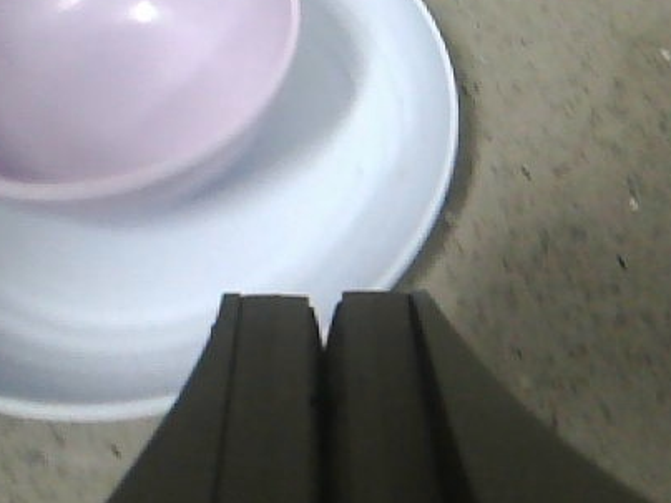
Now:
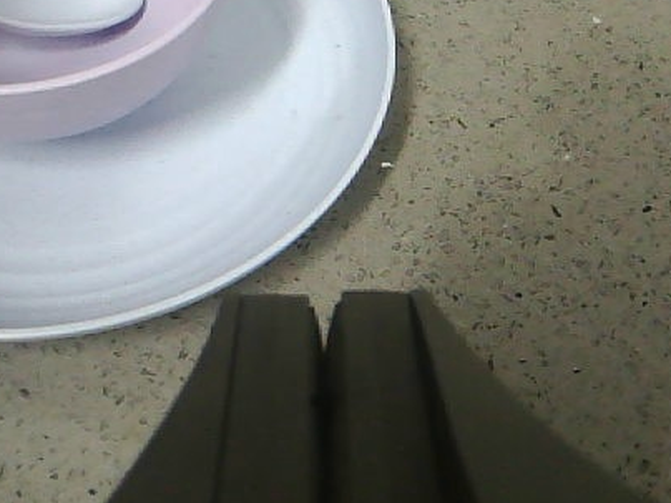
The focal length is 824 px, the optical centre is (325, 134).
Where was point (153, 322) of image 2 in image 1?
hidden
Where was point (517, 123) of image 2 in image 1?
[582, 170]
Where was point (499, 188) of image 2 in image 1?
[563, 240]
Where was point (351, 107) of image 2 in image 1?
[414, 166]
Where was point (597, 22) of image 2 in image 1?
[667, 57]
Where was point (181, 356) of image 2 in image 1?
hidden
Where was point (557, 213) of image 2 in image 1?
[623, 265]
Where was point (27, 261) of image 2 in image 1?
[114, 327]
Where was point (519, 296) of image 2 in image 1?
[583, 354]
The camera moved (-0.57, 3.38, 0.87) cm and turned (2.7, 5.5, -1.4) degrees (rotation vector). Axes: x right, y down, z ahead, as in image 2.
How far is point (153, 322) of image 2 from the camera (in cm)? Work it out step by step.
Match in image 1: hidden, so can't triangulate
Estimated depth ~ 23.9 cm
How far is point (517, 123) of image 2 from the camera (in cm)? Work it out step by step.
Match in image 1: (582, 170)
Lens distortion: small
With the camera's turn undone = (582, 170) rotated by (-2.7, -5.5, 1.4) degrees = (497, 213)
Disparity in y = 213 - 123 = 90 px
Pixels from centre = 213 - 134 = 79 px
Depth = (focal length * move down - pixels from centre * move ahead) / disparity = (824 * 3.38 - 79 * 0.87) / 90 = (2785.12 - 68.73) / 90 = 2716.39 / 90 = 30.2 cm
